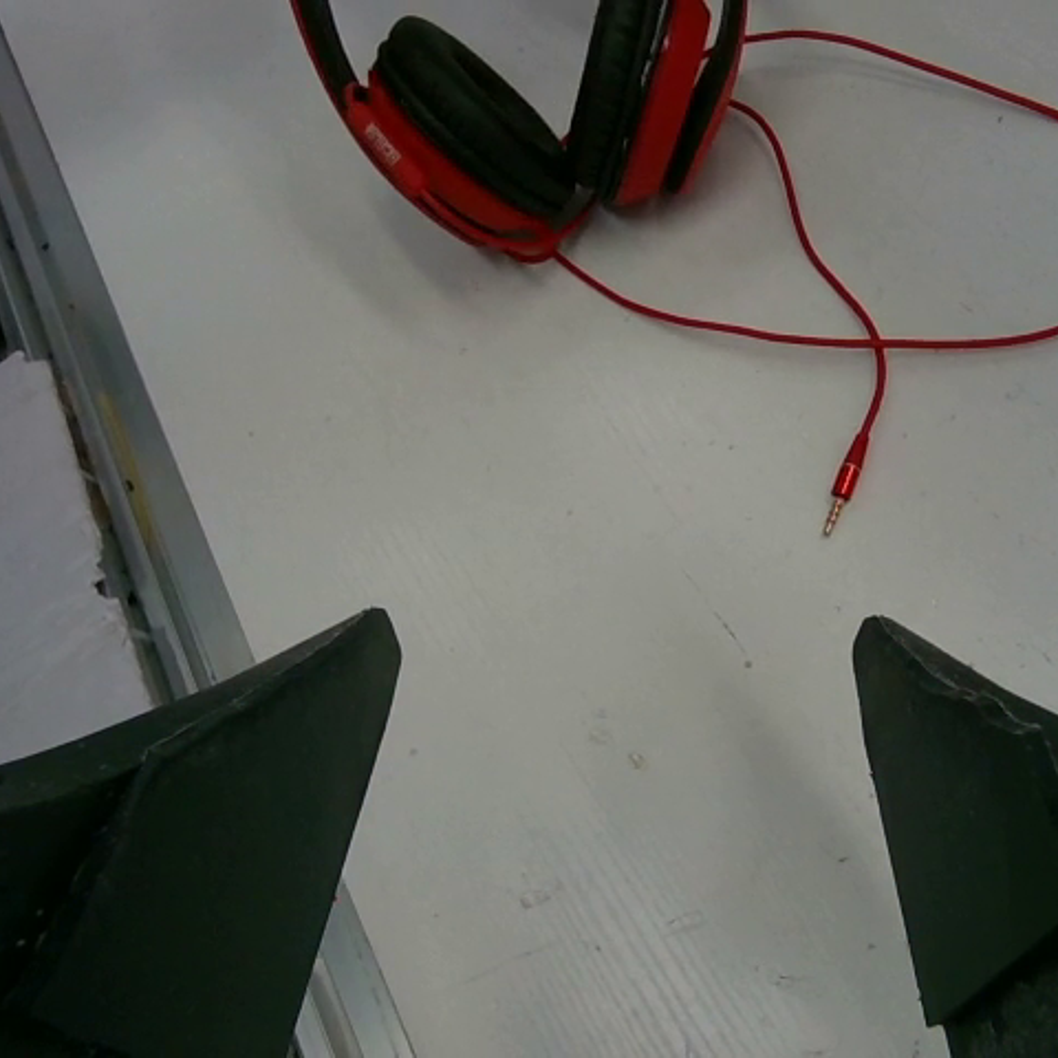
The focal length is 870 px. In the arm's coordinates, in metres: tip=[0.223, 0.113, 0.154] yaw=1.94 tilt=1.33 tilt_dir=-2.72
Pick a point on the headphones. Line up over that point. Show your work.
Headphones: at (450, 133)
Where the gripper would land: (733, 778)
Error right in the picture ≈ -0.087 m
Error up in the picture ≈ 0.218 m
Picture right, in the arm's axes = (cos(yaw), sin(yaw)) = (cos(1.94), sin(1.94)) = (-0.361, 0.933)
Picture up, in the arm's axes = (-sin(yaw), cos(yaw)) = (-0.933, -0.361)
Move = error right · picture right + error up · picture up = -0.087 · (-0.361, 0.933) + 0.218 · (-0.933, -0.361) = (-0.172, -0.160) m
Goal = tip + move = (0.223, 0.113) + (-0.172, -0.160) = (0.051, -0.047) m
Distance to move = √((-0.172)² + (-0.160)²) = 0.235 m
Already lined up (within 0.02 m)? 0.235 ≥ 0.02, so no
